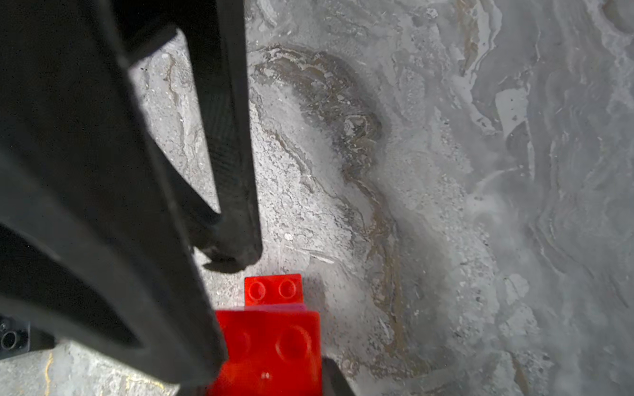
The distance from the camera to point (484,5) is 10.1 inches.
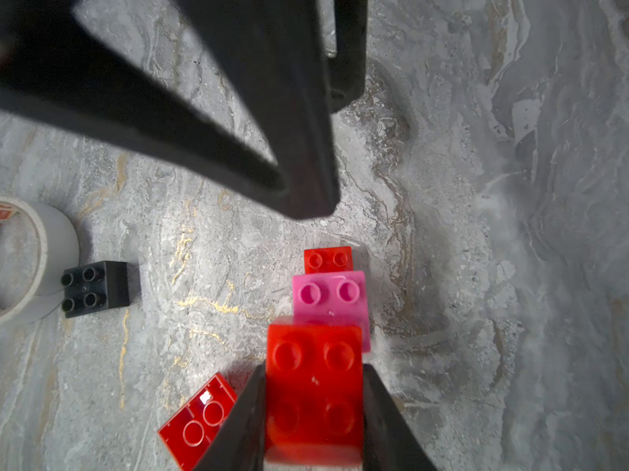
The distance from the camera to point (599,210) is 7.2 inches.
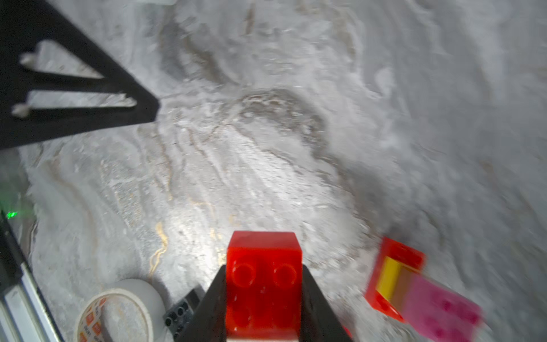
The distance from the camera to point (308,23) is 9.5 inches.
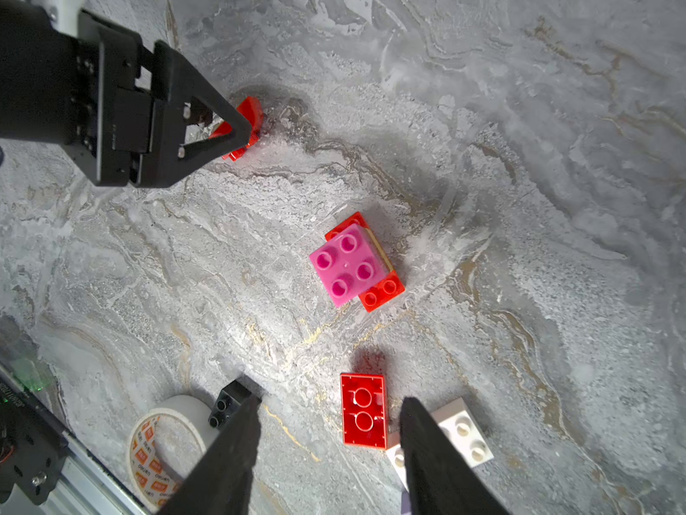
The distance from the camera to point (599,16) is 7.7 inches.
